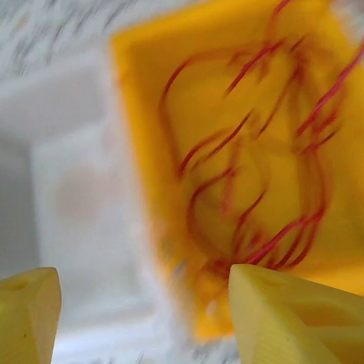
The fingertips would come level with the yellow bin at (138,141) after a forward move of 101 millimeters.
